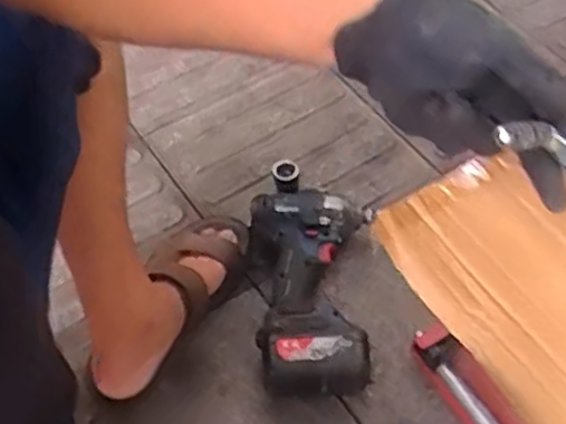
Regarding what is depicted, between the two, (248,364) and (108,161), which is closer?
(108,161)

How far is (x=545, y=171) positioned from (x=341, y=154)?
0.548m

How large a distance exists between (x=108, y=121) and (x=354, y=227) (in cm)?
33.3

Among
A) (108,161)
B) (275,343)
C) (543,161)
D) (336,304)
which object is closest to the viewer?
(543,161)

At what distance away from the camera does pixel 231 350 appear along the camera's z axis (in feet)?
2.783

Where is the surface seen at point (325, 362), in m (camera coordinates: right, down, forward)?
(0.044, 0.154, 0.761)

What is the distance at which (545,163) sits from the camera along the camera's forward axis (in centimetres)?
44.7

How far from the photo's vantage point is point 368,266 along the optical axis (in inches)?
33.32

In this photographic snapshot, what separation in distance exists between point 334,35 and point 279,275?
469 mm

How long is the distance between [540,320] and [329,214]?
385 millimetres

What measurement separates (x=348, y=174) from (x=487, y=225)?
1.488 ft

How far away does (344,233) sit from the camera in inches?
34.54

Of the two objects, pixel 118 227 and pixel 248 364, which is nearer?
pixel 118 227

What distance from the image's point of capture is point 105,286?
0.724 metres

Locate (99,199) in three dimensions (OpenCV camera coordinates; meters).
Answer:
(-0.170, -0.012, 0.700)

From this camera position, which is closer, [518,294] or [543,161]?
[543,161]

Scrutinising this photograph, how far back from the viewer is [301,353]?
0.772 meters

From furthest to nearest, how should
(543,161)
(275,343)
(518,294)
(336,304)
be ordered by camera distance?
(336,304)
(275,343)
(518,294)
(543,161)

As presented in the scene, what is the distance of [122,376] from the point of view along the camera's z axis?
2.437 ft

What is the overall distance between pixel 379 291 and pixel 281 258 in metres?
0.130

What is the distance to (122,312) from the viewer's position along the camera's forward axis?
73.7 centimetres

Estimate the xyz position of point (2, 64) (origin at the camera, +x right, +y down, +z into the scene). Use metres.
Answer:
(-0.193, -0.102, 0.523)

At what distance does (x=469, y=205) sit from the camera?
55.1 centimetres
